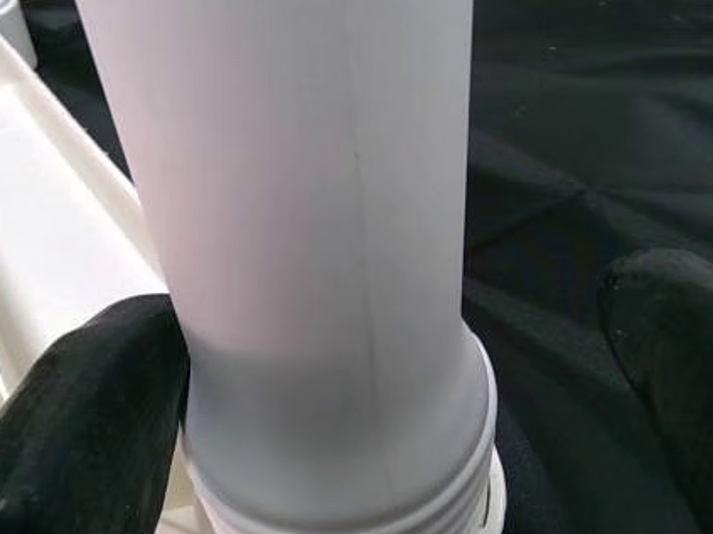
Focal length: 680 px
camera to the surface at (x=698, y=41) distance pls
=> Roughly 30.8 cm.
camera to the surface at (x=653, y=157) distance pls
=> Roughly 23.1 cm.
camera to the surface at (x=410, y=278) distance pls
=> Roughly 7.5 cm.
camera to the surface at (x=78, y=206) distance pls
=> Roughly 23.0 cm.
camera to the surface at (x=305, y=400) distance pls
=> Roughly 8.0 cm.
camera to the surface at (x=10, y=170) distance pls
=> Roughly 25.2 cm.
